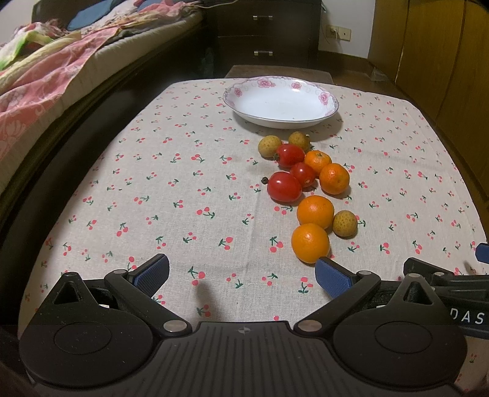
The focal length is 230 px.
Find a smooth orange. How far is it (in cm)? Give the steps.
Pixel: (309, 237)
Opposite edges: (294, 253), (325, 231)
Apparent size = sqrt((325 - 294)^2 + (253 - 231)^2) = 38 px
Physical size ≈ 3.2 cm
Distance = focal length * physical size / apparent size = 230 * 3.2 / 38 = 19.4 cm
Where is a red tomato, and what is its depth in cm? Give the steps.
Pixel: (284, 188)
Opposite edges: (267, 186), (301, 186)
Apparent size = 301 - 267 = 34 px
Physical size ≈ 3.5 cm
Distance = focal length * physical size / apparent size = 230 * 3.5 / 34 = 23.7 cm
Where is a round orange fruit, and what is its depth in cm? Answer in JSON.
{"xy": [333, 177], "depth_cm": 22.6}
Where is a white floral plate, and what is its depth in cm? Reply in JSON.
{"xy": [282, 102], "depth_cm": 37.2}
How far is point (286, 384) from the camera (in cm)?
3.9
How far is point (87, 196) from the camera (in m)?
0.25
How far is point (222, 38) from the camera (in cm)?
90.9
